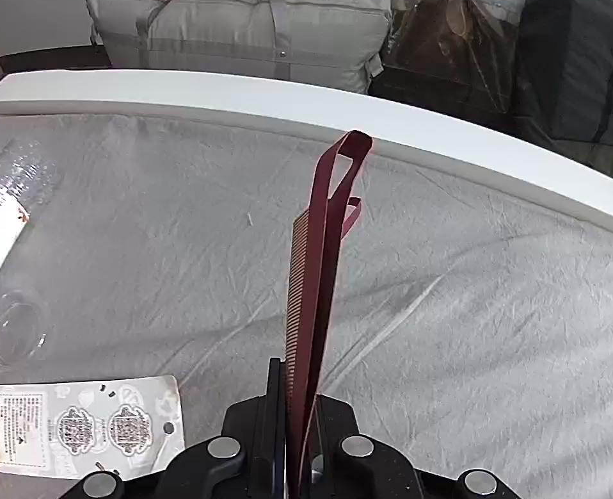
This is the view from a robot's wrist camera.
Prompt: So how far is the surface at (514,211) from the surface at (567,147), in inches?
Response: Approx. 24.7 inches.

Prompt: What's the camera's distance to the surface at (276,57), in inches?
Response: Approx. 28.6 inches.

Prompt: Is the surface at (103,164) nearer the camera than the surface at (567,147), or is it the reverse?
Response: The surface at (103,164).

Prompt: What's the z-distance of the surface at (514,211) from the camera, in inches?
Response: Approx. 13.0 inches.

